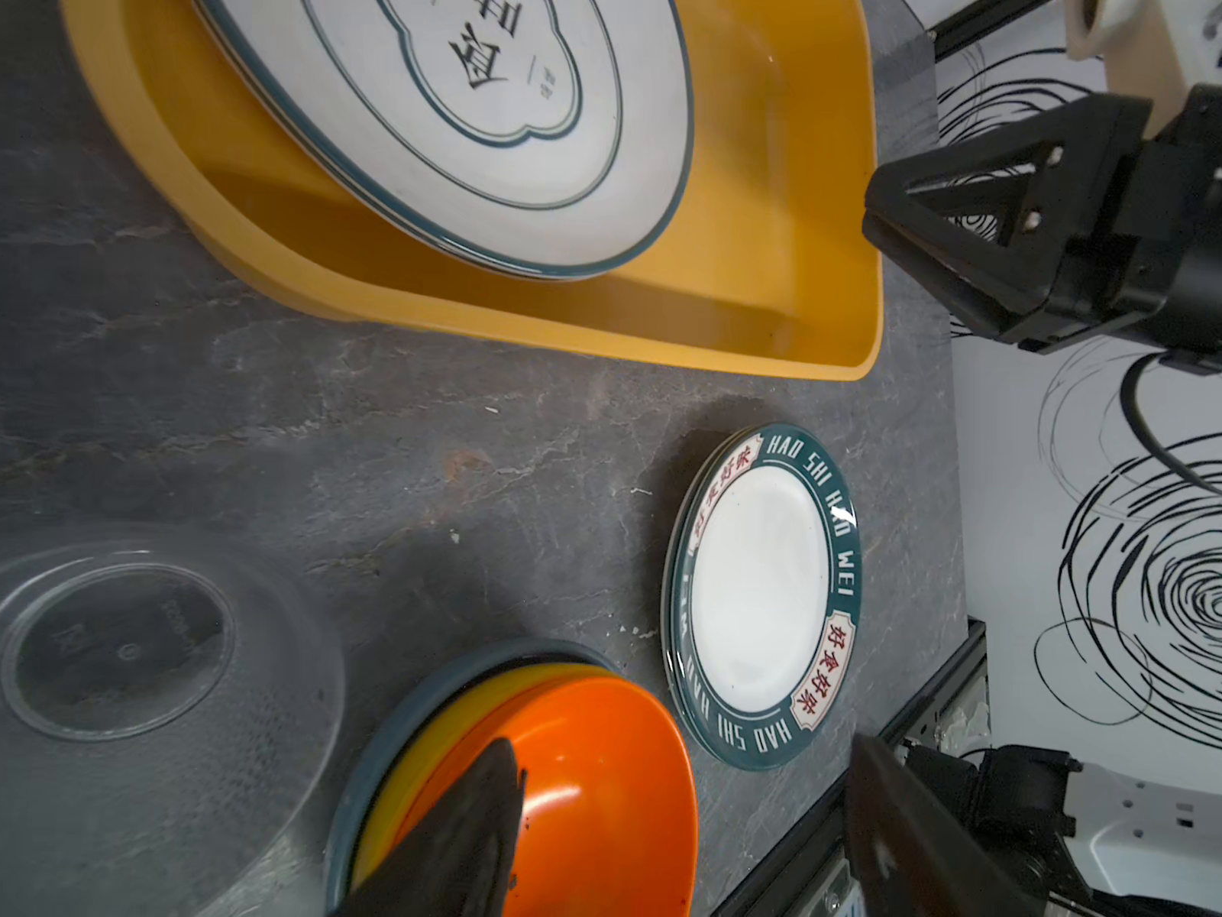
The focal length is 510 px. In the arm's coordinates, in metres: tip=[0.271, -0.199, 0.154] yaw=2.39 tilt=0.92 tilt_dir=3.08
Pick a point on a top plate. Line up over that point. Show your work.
Top plate: pixel (501, 119)
Spot straight below the gripper: (405, 626)
Error right in the image ≈ 0.020 m
Error up in the image ≈ 0.185 m
Image right, in the arm's axes = (cos(yaw), sin(yaw)) = (cos(2.39), sin(2.39)) = (-0.731, 0.683)
Image up, in the arm's axes = (-sin(yaw), cos(yaw)) = (-0.683, -0.731)
Move = error right × image right + error up × image up = 0.020 × (-0.731, 0.683) + 0.185 × (-0.683, -0.731) = (-0.141, -0.122) m
Target = tip + move = (0.271, -0.199) + (-0.141, -0.122) = (0.130, -0.321) m
Length of the move = √((-0.141)² + (-0.122)²) = 0.186 m
Lined up to begin with (within 0.02 m)? 0.186 ≥ 0.02, so no
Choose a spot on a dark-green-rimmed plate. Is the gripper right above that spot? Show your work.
Dark-green-rimmed plate: pixel (761, 600)
Spot straight below the gripper: (405, 626)
Error right in the image ≈ 0.223 m
Error up in the image ≈ -0.019 m (as if seen from straight overhead; perspective puts the point's pixel above the landing spot)
Image right, in the arm's axes = (cos(yaw), sin(yaw)) = (cos(2.39), sin(2.39)) = (-0.731, 0.683)
Image up, in the arm's axes = (-sin(yaw), cos(yaw)) = (-0.683, -0.731)
Move = error right × image right + error up × image up = 0.223 × (-0.731, 0.683) + (-0.019) × (-0.683, -0.731) = (-0.150, 0.166) m
Target = tip + move = (0.271, -0.199) + (-0.150, 0.166) = (0.121, -0.033) m
Length of the move = √((-0.150)² + 0.166²) = 0.224 m
Lined up (within 0.02 m)? 0.224 ≥ 0.02, so no
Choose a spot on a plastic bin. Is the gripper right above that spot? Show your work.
Plastic bin: pixel (750, 291)
Spot straight below the gripper: (405, 626)
Error right in the image ≈ 0.209 m
Error up in the image ≈ 0.178 m
Image right, in the arm's axes = (cos(yaw), sin(yaw)) = (cos(2.39), sin(2.39)) = (-0.731, 0.683)
Image up, in the arm's axes = (-sin(yaw), cos(yaw)) = (-0.683, -0.731)
Move = error right × image right + error up × image up = 0.209 × (-0.731, 0.683) + 0.178 × (-0.683, -0.731) = (-0.274, 0.013) m
Target = tip + move = (0.271, -0.199) + (-0.274, 0.013) = (-0.003, -0.186) m
Length of the move = √((-0.274)² + 0.013²) = 0.274 m
Lined up (within 0.02 m)? 0.274 ≥ 0.02, so no
